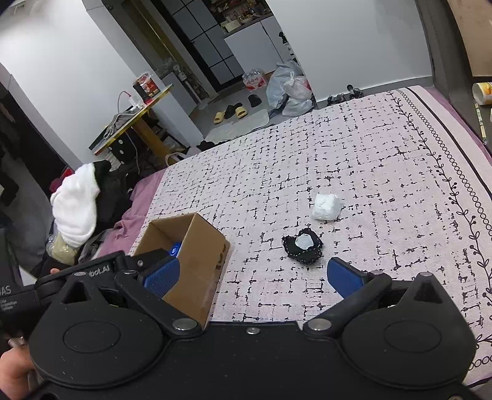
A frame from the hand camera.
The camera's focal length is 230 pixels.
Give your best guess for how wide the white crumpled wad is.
approx. 45 millimetres
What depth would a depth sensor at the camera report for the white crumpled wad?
approx. 347 millimetres
